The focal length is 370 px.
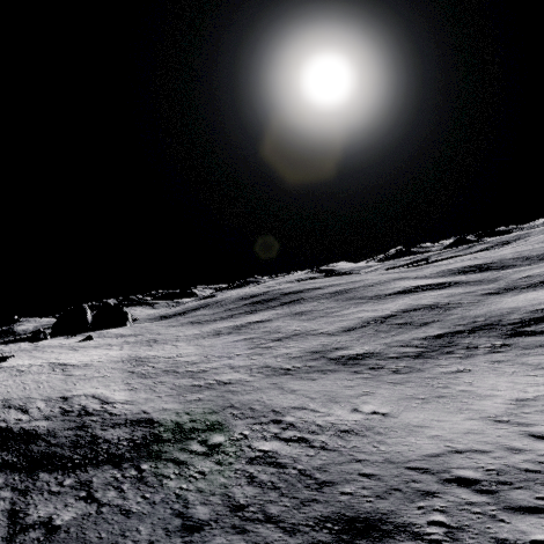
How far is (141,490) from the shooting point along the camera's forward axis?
1701 cm

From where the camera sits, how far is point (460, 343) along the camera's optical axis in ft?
104

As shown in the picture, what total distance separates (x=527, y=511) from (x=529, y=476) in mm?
1985

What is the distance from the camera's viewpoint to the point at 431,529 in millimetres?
11547

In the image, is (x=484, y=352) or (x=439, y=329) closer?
(x=484, y=352)

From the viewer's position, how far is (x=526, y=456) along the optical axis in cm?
1435

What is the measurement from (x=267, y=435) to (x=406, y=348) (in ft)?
58.7

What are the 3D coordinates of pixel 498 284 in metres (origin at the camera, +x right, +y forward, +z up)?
(33.60, 57.48, -2.33)

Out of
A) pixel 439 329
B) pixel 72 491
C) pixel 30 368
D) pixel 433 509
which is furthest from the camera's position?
pixel 30 368

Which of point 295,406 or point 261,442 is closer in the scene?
point 261,442

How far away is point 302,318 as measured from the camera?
62.3 m

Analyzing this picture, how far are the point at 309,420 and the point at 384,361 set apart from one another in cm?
1164

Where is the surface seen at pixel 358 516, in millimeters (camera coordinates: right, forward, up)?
(3011, 12777, -8746)

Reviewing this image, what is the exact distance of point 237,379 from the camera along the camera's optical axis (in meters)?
32.1

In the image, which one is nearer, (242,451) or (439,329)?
(242,451)

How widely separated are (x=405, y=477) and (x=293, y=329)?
39178 mm

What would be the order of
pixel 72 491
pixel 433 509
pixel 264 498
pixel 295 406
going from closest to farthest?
pixel 433 509 < pixel 264 498 < pixel 72 491 < pixel 295 406

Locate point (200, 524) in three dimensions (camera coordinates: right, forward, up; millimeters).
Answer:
(-2845, 13920, -10104)

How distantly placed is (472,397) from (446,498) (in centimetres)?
939

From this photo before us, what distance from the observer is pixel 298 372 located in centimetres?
3131

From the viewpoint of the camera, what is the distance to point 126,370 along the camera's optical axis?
3988 centimetres

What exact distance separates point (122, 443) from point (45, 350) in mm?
45896

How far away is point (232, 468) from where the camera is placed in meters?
17.6
